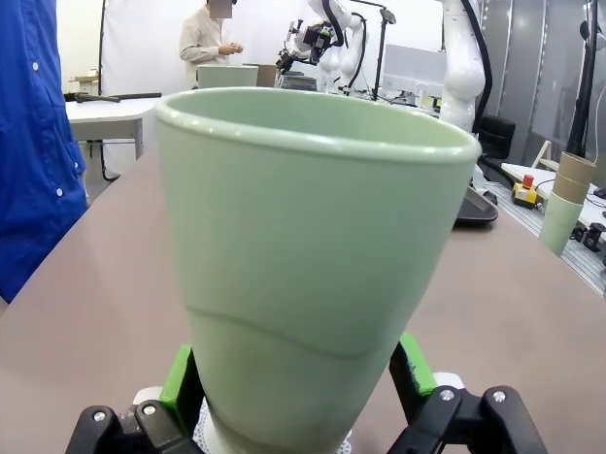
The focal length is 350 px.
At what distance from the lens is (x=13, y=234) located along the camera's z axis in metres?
0.393

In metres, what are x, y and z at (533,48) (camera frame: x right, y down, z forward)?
(2.365, -1.831, 2.724)

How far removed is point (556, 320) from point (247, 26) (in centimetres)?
316.3

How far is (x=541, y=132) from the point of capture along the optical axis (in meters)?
2.845

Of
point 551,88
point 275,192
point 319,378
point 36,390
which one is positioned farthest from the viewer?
point 551,88

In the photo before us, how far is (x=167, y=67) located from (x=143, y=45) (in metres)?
0.294

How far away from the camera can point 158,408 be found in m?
0.088

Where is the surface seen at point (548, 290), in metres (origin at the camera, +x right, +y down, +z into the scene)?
(0.263, 0.068, 0.309)

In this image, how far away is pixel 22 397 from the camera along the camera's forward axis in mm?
145

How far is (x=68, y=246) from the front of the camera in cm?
29.7

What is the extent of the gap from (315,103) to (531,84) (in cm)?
388.3

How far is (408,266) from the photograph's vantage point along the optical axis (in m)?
0.066

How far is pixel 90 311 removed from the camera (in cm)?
22.6

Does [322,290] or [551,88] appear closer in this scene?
[322,290]

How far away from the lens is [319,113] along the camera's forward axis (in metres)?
0.113

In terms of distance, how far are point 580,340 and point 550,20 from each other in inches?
146.98

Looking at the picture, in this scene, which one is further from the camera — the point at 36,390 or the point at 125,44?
the point at 125,44

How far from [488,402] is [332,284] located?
0.219 feet

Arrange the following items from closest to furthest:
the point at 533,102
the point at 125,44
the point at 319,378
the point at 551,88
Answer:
the point at 319,378, the point at 125,44, the point at 551,88, the point at 533,102

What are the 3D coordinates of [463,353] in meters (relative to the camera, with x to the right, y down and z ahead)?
(0.118, 0.093, 0.229)

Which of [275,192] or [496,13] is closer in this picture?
[275,192]

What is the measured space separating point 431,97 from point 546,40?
1.745 metres

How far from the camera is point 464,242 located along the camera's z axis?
0.393 meters
